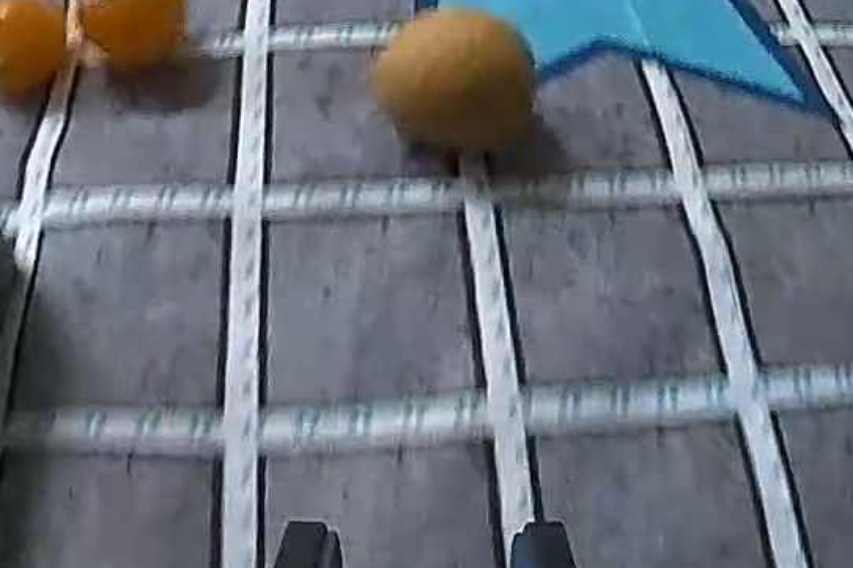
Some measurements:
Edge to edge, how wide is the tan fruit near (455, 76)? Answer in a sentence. Measured across, the tan fruit near (455, 76) comes to 2.7 centimetres.
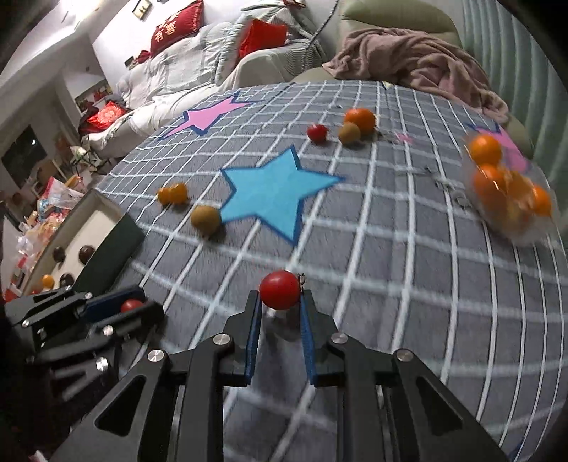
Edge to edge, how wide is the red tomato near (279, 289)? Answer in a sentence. Measured across, the red tomato near (279, 289) comes to 2.1 centimetres.
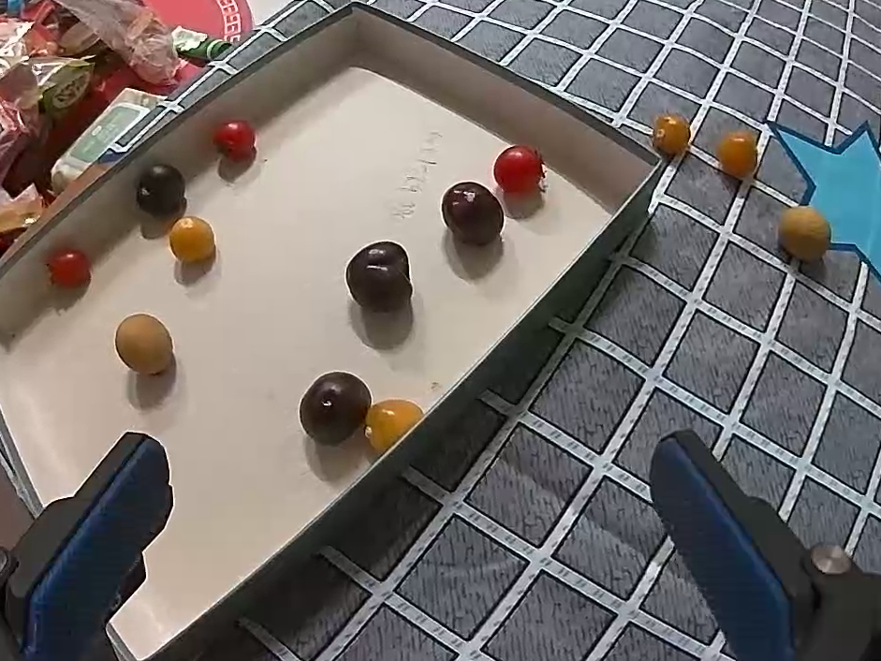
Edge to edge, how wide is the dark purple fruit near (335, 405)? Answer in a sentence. Measured across, the dark purple fruit near (335, 405) comes to 2.3 centimetres.
